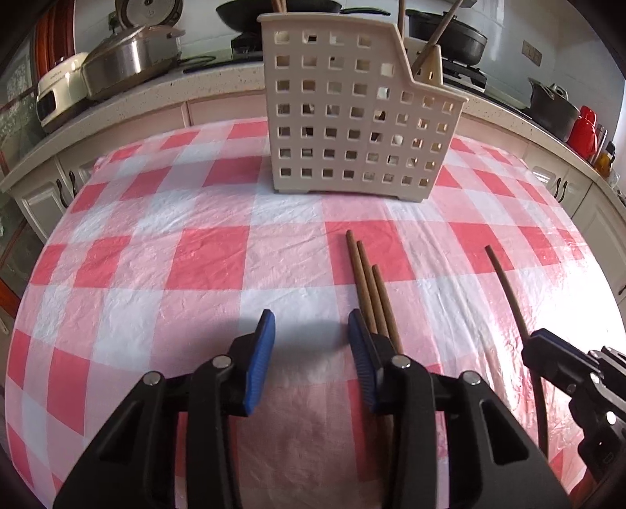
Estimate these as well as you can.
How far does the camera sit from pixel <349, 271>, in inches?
About 6.1in.

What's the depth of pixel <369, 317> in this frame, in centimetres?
About 13.2cm.

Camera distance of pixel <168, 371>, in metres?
Somewhere near 0.108m.

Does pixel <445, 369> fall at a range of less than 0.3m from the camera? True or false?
true

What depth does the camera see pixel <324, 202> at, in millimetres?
It's about 199mm away.

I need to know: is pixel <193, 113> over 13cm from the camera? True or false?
true

